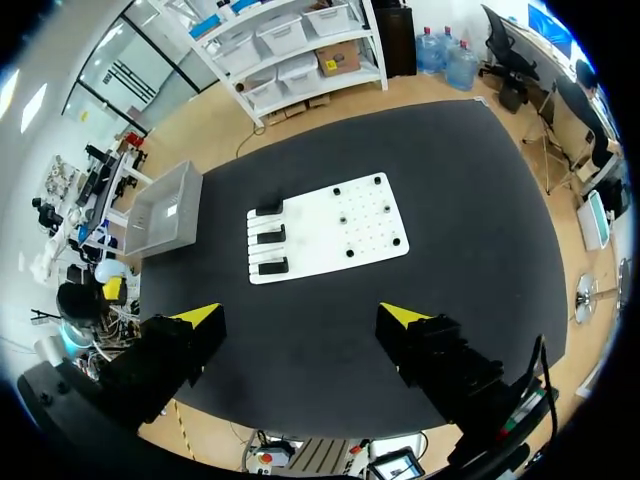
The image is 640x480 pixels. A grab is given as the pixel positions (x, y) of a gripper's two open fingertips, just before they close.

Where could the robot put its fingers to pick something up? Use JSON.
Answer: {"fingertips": [[278, 258], [280, 280]]}

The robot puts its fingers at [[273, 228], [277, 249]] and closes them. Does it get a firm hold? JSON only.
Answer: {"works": true}

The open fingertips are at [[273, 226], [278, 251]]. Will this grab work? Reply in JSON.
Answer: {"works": true}

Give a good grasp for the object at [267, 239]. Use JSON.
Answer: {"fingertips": [[275, 228], [277, 248]]}

